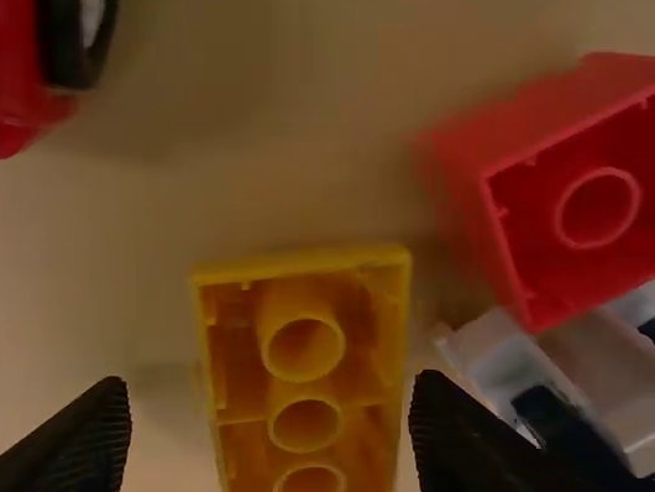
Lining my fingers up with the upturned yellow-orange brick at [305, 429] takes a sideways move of 0.6 cm right.
